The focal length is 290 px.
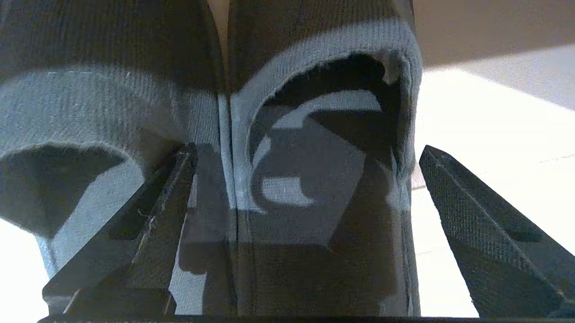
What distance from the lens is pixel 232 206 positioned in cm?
11.7

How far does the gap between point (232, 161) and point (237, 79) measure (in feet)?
0.130

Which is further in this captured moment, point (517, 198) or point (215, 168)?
point (517, 198)

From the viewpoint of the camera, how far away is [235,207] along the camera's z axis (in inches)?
4.59

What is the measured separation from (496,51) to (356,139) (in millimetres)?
128

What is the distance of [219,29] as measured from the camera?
0.538ft

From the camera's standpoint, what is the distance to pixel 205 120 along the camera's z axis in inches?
4.63

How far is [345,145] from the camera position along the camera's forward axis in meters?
0.140

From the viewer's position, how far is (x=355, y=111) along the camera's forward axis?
139 mm

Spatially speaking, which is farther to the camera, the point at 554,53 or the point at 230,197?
the point at 554,53

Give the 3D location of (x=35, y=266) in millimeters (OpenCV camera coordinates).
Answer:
(-169, 69, 190)

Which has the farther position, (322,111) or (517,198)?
(517,198)

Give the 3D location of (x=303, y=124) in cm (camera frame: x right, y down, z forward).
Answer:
(0.7, -1.8, 14.0)

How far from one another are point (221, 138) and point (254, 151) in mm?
24

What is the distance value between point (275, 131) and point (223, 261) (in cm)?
6.3

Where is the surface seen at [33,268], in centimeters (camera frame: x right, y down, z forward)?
(-17.0, 7.0, 19.0)

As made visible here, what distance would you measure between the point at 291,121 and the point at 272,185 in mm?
32

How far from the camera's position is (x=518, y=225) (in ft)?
0.205

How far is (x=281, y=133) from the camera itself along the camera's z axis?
0.139 m

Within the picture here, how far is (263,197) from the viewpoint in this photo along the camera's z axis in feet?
0.401

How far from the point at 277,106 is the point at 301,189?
0.041 meters
